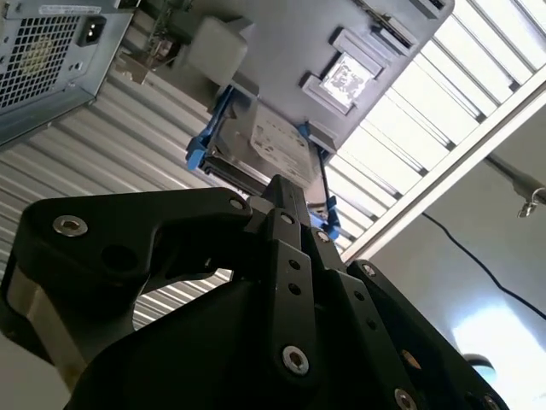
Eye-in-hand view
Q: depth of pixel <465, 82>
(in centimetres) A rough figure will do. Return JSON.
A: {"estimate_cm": 34}
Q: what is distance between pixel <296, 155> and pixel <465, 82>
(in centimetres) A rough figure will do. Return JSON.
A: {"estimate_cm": 20}
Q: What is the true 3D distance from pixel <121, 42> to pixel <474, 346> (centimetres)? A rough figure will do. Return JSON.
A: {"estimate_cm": 178}
